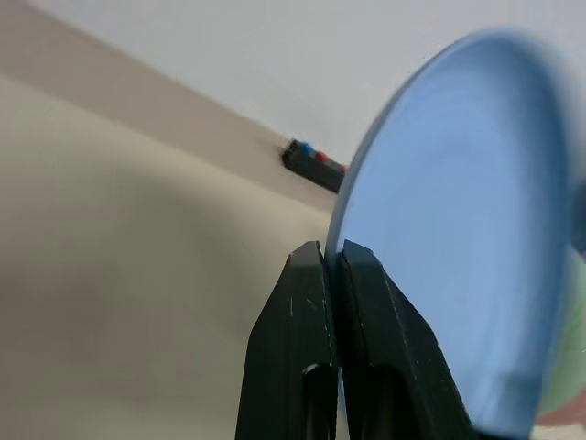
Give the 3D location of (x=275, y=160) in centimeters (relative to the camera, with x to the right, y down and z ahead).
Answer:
(-3.0, -9.9, 59.7)

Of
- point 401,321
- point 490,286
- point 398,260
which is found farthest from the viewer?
point 490,286

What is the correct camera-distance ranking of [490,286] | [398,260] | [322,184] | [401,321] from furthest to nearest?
[322,184]
[490,286]
[398,260]
[401,321]

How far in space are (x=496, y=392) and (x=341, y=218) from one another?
6.45 inches

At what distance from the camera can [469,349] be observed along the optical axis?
179 mm

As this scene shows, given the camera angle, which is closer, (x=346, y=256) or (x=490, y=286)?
(x=346, y=256)

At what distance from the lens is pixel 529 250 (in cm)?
20.2

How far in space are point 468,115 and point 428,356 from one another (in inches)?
4.71

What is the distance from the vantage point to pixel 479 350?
0.185 m

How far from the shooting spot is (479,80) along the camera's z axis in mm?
144

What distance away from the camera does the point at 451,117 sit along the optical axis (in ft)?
0.466

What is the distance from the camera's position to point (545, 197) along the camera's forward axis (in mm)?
199

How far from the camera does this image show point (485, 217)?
17.6 centimetres

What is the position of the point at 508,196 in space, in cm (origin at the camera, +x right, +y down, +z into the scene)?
(11.0, -1.3, 18.3)

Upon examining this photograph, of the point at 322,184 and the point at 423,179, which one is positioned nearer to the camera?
the point at 423,179

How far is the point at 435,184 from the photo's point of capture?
14.6 cm

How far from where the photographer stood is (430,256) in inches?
5.93

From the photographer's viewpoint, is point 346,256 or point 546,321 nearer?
point 346,256

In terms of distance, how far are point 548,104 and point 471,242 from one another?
8.4 centimetres

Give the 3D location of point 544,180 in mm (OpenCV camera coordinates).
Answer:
(137, -22, 195)

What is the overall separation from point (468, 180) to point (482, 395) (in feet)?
0.359

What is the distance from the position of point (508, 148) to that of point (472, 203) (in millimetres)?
36

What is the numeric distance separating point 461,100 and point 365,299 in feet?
0.358
